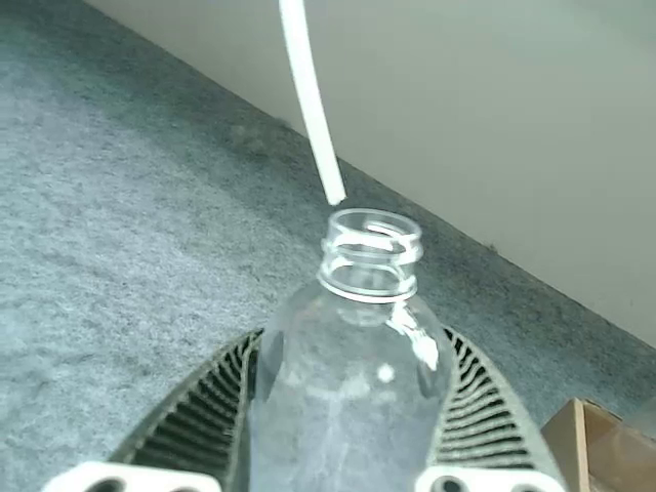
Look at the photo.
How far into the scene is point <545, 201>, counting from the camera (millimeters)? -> Around 410 mm
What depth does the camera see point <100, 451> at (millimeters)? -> Around 183 mm
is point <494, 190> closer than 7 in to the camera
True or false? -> False
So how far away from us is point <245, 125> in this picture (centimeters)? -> Around 45.4 cm
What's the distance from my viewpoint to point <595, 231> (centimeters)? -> Around 40.3 cm
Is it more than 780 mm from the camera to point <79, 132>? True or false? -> False
